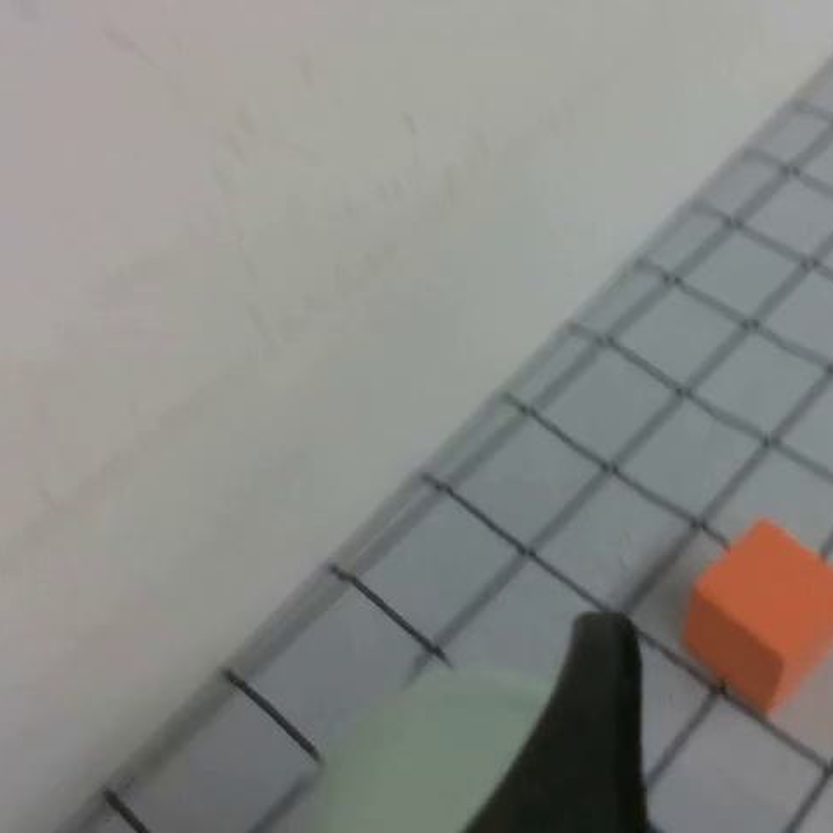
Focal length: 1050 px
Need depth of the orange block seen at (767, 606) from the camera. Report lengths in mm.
387 mm.

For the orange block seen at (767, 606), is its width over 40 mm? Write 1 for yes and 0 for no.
1

